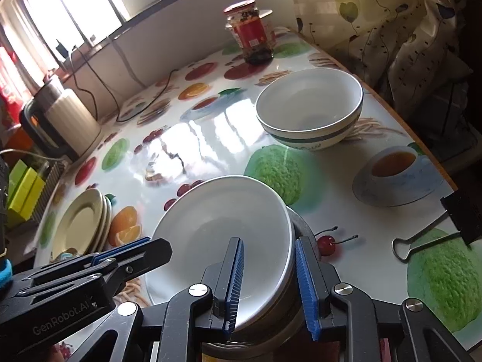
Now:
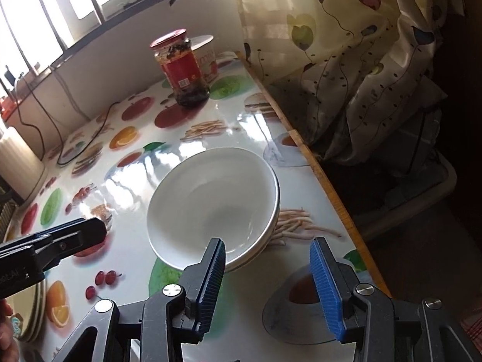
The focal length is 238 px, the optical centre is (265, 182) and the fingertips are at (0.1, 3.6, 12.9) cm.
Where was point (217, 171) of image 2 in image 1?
[307, 83]
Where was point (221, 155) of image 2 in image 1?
[310, 73]
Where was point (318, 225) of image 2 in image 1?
[384, 126]
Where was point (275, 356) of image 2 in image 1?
[367, 218]
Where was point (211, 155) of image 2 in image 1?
[300, 74]
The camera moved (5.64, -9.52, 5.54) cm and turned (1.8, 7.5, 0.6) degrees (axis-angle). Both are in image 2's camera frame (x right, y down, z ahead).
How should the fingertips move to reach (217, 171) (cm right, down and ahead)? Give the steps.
Match in image 1: (307, 83)
Lens distortion: too large to triangulate
Depth ≈ 20.5 cm
Right of the camera = (x - centre x) * depth / focal length = (217 - 265) * 20.5 / 238 = -4.1 cm
Down from the camera = (y - centre y) * depth / focal length = (171 - 182) * 20.5 / 238 = -0.9 cm
Offset = (right, down, depth) - fingertips = (-4.1, -0.9, 20.5) - (0.1, 3.6, 12.9) = (-4.2, -4.5, 7.6) cm
Between the fingers? no
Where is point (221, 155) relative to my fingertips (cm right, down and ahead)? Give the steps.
Match in image 1: (310, 73)
Lens distortion: too large to triangulate
Depth ≈ 20.4 cm
Right of the camera ≈ -3.9 cm
Down from the camera ≈ -2.4 cm
Offset = (right, down, depth) - fingertips = (-3.9, -2.4, 20.4) - (0.1, 3.6, 12.9) = (-4.0, -6.0, 7.5) cm
Between the fingers? no
